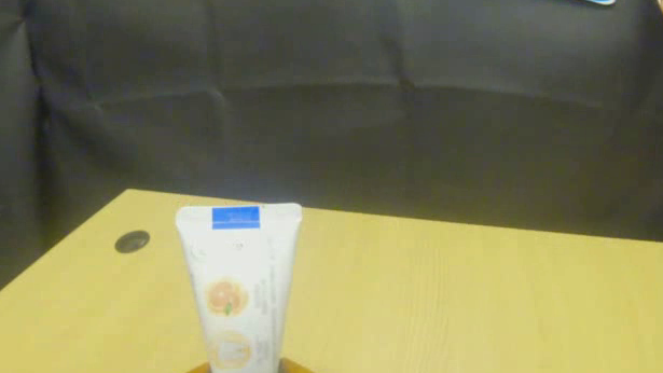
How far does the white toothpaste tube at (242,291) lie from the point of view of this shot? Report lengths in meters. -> 0.092
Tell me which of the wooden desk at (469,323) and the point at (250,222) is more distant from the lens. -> wooden desk at (469,323)
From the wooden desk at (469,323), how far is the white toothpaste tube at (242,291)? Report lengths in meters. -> 0.274
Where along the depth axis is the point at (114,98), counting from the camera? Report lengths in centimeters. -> 55.7
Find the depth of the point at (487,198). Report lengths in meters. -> 0.467
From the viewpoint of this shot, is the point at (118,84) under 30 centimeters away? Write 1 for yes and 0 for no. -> 0
